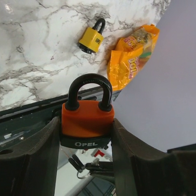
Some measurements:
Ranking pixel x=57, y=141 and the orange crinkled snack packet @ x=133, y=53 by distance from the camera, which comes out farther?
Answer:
orange crinkled snack packet @ x=133, y=53
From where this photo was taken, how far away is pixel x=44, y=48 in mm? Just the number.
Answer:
261
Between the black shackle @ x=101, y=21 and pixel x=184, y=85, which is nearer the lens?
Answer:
black shackle @ x=101, y=21
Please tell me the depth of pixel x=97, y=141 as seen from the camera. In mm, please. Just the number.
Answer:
131
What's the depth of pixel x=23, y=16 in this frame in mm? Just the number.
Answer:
202
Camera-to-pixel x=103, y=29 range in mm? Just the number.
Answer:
325
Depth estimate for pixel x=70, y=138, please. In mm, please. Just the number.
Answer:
127
